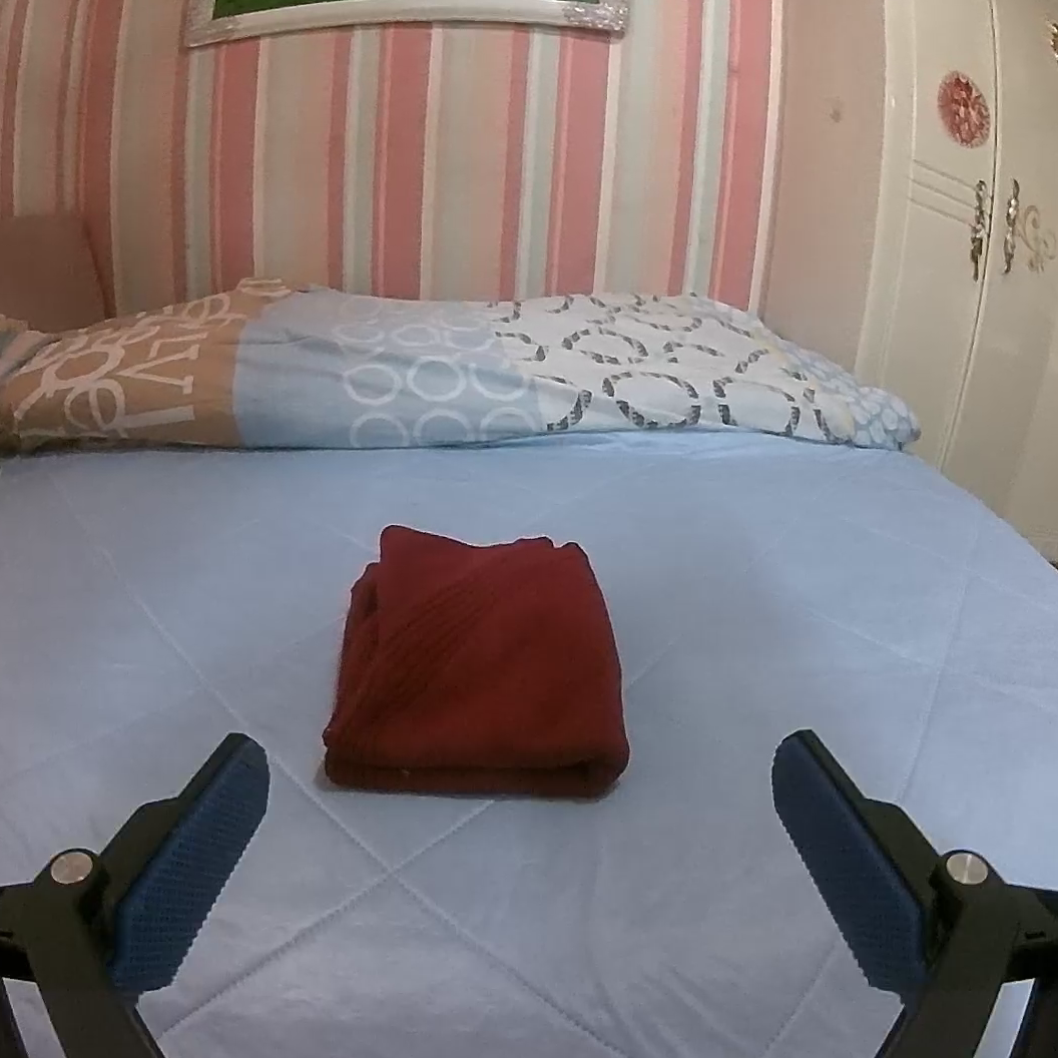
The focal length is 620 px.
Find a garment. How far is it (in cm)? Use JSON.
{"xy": [478, 677], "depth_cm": 44.1}
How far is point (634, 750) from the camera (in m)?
0.445
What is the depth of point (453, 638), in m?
0.461
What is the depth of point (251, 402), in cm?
90.6
